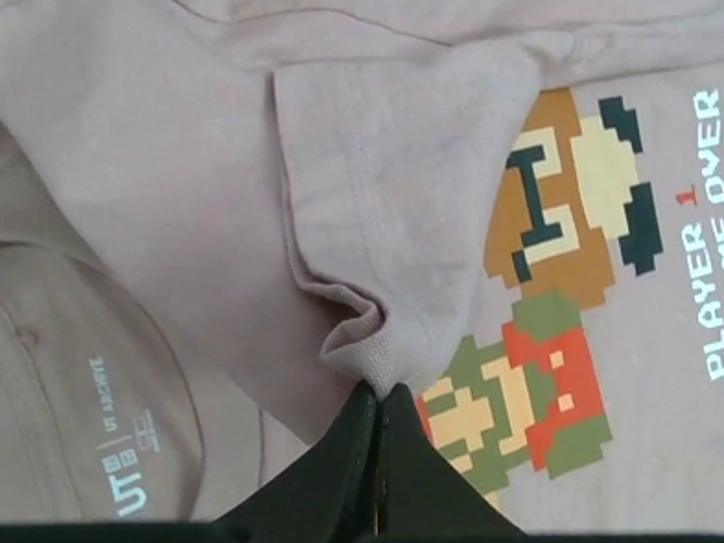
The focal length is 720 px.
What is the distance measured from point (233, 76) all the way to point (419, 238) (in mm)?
78

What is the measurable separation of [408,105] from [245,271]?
8.4 centimetres

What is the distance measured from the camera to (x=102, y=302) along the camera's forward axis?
0.245 metres

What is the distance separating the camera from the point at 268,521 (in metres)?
0.078

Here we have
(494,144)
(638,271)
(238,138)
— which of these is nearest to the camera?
(238,138)

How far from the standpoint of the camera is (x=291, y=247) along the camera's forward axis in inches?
8.18

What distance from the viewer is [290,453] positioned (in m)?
0.262

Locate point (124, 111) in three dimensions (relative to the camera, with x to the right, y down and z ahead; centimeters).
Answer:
(-6.7, -4.5, 21.1)

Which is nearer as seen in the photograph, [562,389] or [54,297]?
[54,297]

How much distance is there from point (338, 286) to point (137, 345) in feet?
0.308

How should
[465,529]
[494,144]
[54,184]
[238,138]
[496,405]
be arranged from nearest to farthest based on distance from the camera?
1. [465,529]
2. [54,184]
3. [238,138]
4. [494,144]
5. [496,405]

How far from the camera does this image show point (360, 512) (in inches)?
3.20

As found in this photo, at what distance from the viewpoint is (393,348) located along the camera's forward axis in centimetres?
15.6

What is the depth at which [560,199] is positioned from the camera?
31.2cm

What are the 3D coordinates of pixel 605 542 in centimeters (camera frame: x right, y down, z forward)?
(1.1, 1.2, 3.1)

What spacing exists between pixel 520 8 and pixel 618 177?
8.7 centimetres

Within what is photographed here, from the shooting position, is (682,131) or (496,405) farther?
(682,131)

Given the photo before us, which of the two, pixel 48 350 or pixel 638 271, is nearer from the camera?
pixel 48 350

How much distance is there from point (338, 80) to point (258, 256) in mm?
72

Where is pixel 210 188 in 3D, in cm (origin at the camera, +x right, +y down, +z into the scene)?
(-4.3, -2.4, 21.2)

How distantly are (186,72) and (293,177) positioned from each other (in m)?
0.045

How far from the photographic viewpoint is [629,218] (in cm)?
32.5

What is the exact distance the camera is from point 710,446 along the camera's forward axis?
1.130ft
